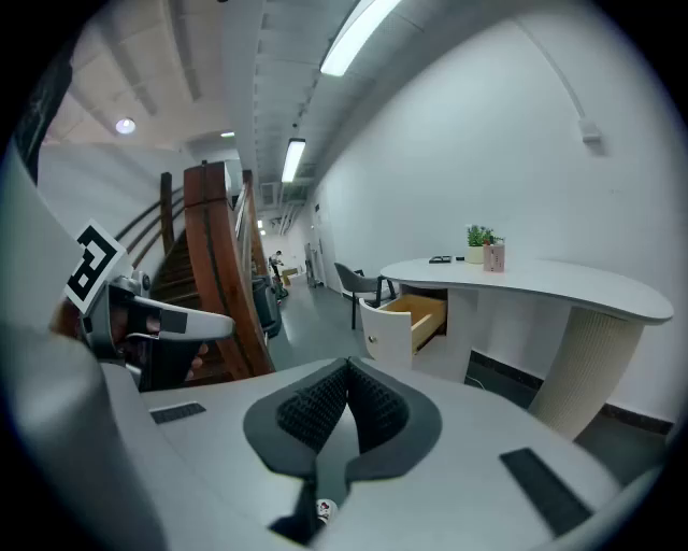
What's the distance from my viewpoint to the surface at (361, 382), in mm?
Around 88 millimeters.

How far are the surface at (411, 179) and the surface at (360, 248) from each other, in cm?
Roughly 113.0 centimeters.

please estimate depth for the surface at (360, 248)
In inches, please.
85.5 inches.

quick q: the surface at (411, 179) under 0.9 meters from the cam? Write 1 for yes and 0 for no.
0

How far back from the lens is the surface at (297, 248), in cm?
475.9 centimeters or so.

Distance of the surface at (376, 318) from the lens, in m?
Approximately 0.546 meters.

